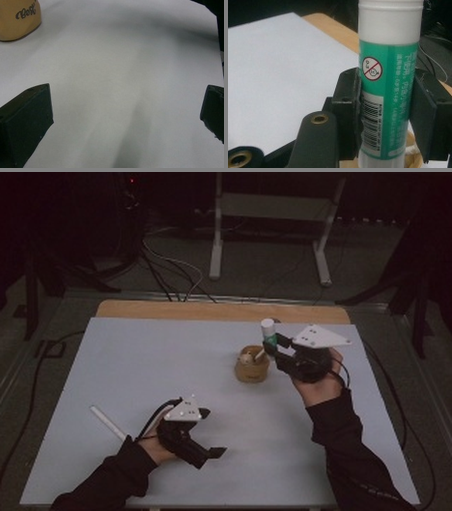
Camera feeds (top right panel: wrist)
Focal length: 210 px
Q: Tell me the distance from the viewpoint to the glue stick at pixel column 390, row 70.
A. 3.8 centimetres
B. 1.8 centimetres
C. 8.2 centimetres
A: C
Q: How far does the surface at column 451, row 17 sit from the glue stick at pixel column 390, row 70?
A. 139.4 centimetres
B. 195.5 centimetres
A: B
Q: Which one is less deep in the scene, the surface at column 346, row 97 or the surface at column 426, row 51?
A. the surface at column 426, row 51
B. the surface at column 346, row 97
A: B
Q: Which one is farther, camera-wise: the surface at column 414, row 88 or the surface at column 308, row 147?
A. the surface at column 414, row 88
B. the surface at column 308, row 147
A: A
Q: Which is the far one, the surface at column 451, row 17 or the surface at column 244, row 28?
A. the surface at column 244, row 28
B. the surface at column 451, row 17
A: B
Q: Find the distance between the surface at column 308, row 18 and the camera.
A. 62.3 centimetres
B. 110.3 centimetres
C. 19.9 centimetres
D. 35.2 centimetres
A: A
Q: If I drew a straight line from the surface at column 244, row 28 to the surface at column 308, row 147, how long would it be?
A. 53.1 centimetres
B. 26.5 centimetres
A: A
